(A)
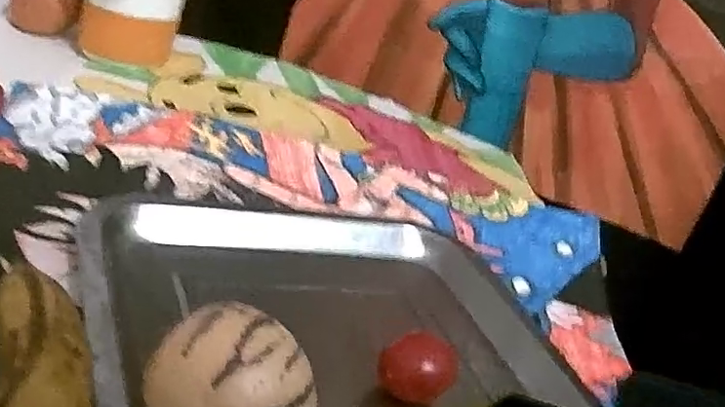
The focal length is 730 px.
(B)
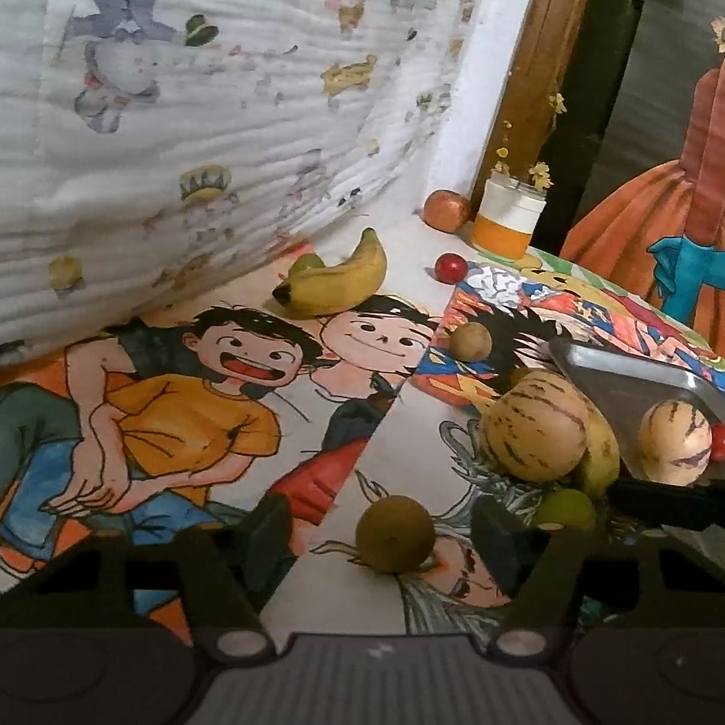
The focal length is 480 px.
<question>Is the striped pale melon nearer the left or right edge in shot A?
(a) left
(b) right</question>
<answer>a</answer>
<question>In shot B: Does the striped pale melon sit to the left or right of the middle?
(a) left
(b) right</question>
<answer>b</answer>
